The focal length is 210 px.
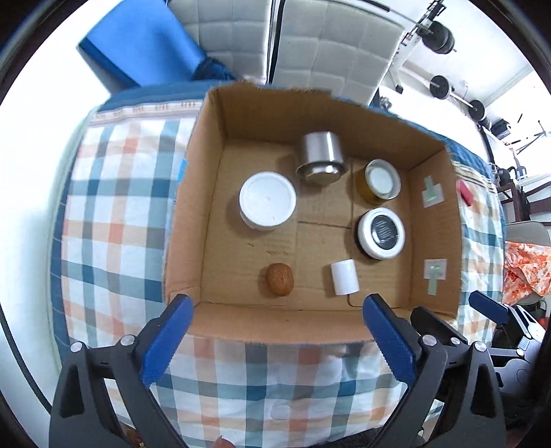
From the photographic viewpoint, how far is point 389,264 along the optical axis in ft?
0.96

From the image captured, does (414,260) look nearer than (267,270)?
No

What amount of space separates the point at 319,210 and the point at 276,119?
0.14 meters

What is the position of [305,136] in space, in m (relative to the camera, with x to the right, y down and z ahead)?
(0.037, -0.123, 0.247)

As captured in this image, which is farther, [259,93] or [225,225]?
[225,225]

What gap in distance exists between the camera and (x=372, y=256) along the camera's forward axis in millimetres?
269

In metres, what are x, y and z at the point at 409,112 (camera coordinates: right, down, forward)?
(1.104, -1.008, 1.289)

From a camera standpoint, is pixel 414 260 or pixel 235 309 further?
pixel 414 260

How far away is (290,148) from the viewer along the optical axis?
300 mm

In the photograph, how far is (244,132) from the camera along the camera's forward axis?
278 millimetres

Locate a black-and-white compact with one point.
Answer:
[380,233]

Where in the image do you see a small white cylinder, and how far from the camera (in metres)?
(344, 277), 0.259 metres

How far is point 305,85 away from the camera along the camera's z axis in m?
0.63

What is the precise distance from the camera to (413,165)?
301mm

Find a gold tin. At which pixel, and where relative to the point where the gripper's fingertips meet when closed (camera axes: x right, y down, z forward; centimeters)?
(380,180), offset (15.6, -11.5, 15.2)

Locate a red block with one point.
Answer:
(464, 191)

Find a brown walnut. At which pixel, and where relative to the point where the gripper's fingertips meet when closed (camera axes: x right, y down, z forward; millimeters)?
(280, 278), offset (5, 18, 115)

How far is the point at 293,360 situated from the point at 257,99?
1.137 ft

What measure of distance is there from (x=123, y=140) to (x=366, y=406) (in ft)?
2.07

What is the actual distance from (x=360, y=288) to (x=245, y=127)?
0.922 feet

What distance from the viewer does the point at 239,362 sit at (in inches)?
10.05

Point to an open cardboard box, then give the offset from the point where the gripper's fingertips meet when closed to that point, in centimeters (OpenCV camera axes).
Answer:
(193, 193), offset (-8.5, -7.6, 7.1)

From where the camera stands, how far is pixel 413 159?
0.933 feet
